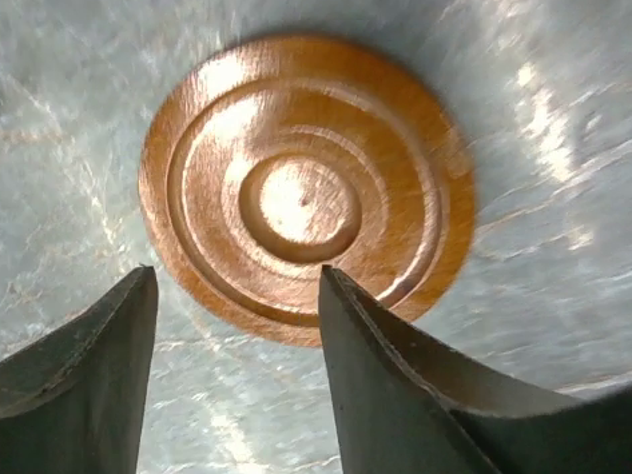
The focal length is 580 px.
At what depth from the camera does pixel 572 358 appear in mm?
210

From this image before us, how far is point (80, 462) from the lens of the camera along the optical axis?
78mm

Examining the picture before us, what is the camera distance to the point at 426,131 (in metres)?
0.176

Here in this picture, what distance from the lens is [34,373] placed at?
0.261 feet

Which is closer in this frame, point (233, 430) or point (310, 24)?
point (310, 24)

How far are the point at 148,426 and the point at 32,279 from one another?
0.088 m

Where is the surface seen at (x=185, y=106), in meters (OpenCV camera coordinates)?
(-0.043, -0.043, 0.183)

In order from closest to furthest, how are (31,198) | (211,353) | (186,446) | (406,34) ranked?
1. (406,34)
2. (31,198)
3. (211,353)
4. (186,446)

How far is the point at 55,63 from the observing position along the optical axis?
0.607 ft

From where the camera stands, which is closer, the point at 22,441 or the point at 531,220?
the point at 22,441

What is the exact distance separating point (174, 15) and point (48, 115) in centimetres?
6.2

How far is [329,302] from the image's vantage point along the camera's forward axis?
0.134 meters

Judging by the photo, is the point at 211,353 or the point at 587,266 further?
the point at 211,353

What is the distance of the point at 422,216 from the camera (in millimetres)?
187

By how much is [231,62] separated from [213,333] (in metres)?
0.110

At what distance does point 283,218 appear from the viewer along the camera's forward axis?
0.194 metres

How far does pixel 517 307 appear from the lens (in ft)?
0.669

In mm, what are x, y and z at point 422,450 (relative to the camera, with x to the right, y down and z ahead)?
(12, 24, 68)

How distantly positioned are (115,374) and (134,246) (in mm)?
126

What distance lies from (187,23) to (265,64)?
2.8 centimetres

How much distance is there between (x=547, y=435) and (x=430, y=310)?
16.4 centimetres

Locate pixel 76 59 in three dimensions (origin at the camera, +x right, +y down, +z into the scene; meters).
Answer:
(-0.080, -0.060, 0.183)

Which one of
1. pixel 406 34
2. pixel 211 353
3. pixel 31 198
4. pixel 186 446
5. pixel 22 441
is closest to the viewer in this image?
pixel 22 441
